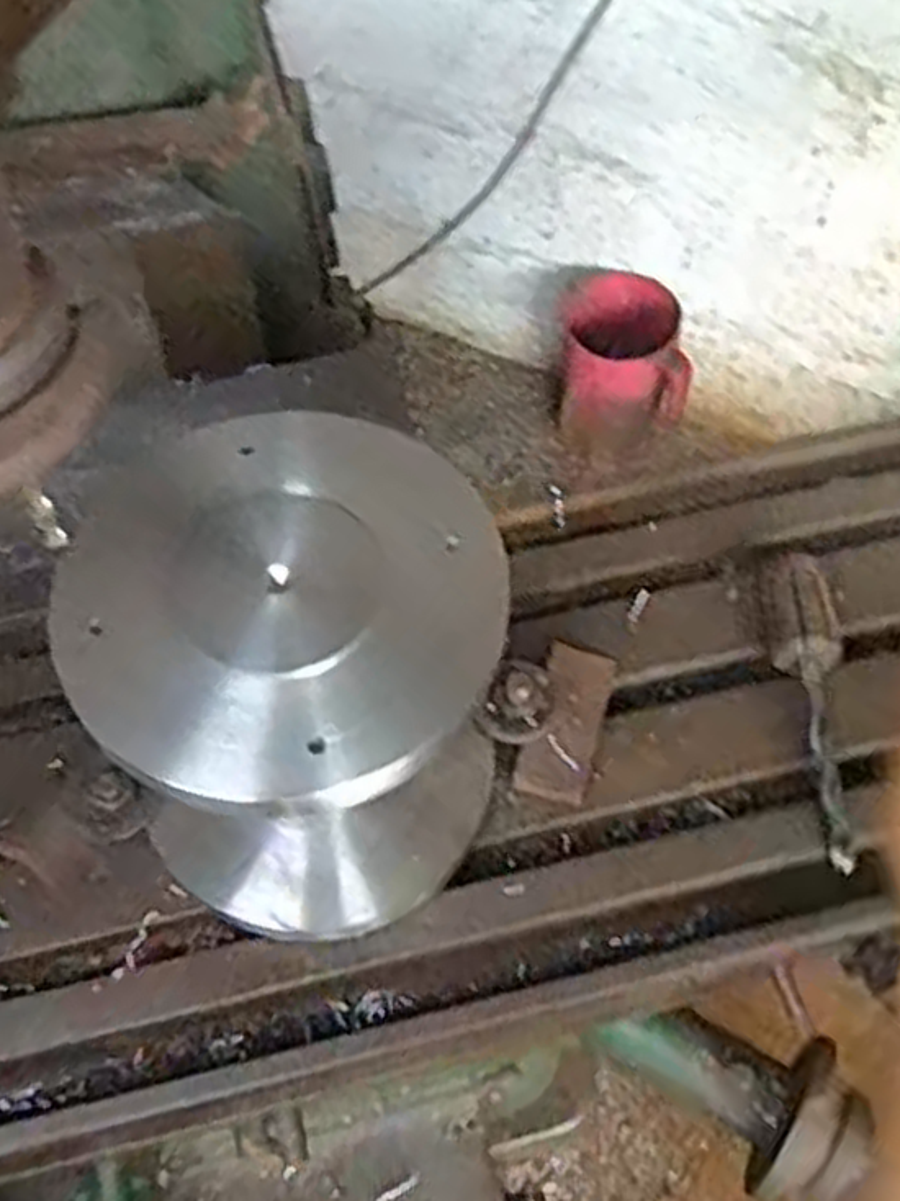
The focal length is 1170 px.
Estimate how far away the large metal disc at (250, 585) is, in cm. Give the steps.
Opposite edges: (46, 615), (511, 615)
Real size parallel to the image plane ≈ 16.7 cm
Size in the image = 511 - 46 = 465 px
Distance from the camera = focal length · real size / size in the image = 1170 · 16.7 / 465 = 42.0 cm
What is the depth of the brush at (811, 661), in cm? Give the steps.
Opposite edges: (779, 551), (851, 875)
Real size parallel to the image plane ≈ 16.1 cm
Size in the image = √((851 - 779)² + (875 - 551)²) = 332 px
Distance from the camera = focal length · real size / size in the image = 1170 · 16.1 / 332 = 56.7 cm
